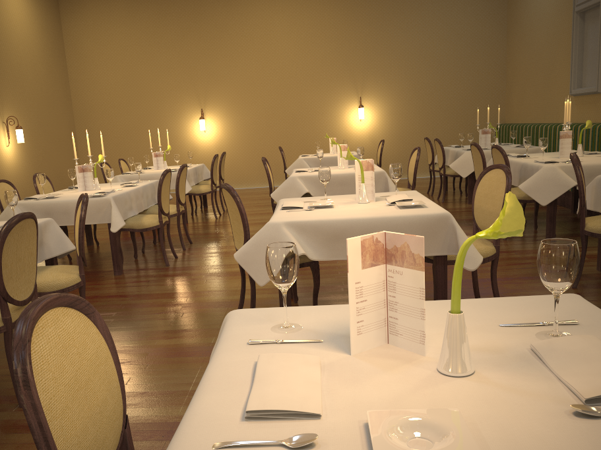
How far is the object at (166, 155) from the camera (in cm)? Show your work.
Opposite edges: (169, 144), (165, 165)
Actual span ≈ 32.7 cm
Apparent span = sqrt((169 - 165)^2 + (165 - 144)^2) = 21 px
Focal length ≈ 590 px
Distance = focal length * actual span / apparent span = 590 * 32.7 / 21 = 918.7 cm
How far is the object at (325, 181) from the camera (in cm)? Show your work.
Opposite edges: (324, 167), (325, 200)
Actual span ≈ 23.8 cm
Apparent span = sqrt((325 - 324)^2 + (200 - 167)^2) = 33 px
Distance = focal length * actual span / apparent span = 590 * 23.8 / 33 = 425.5 cm
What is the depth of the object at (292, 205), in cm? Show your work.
Opposite edges: (281, 205), (304, 204)
Actual span ≈ 14.9 cm
Apparent span = sqrt((304 - 281)^2 + (205 - 204)^2) = 23 px
Distance = focal length * actual span / apparent span = 590 * 14.9 / 23 = 382.2 cm
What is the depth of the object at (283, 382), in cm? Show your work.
Opposite edges: (248, 397), (321, 397)
Actual span ≈ 15.1 cm
Apparent span = 321 - 248 = 73 px
Distance = focal length * actual span / apparent span = 590 * 15.1 / 73 = 122.0 cm
